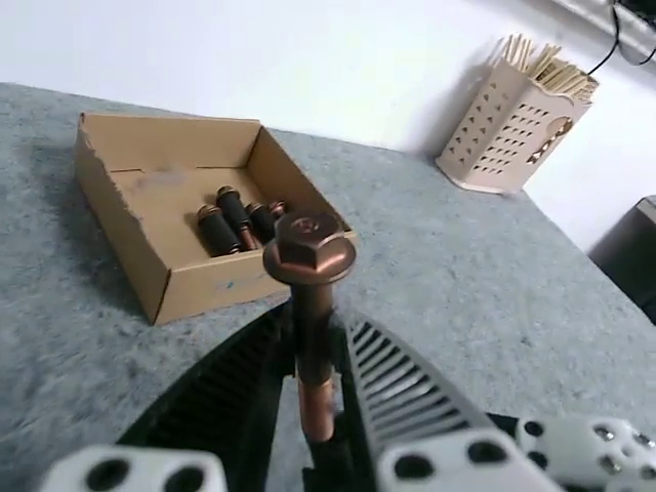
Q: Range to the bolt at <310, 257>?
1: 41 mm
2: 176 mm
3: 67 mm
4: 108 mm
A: 4: 108 mm
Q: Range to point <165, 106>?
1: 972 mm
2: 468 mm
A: 2: 468 mm
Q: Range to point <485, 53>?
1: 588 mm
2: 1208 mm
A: 1: 588 mm
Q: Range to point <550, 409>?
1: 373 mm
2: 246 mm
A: 1: 373 mm
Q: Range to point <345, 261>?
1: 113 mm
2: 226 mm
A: 1: 113 mm
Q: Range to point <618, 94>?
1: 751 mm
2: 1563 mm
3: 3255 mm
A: 1: 751 mm
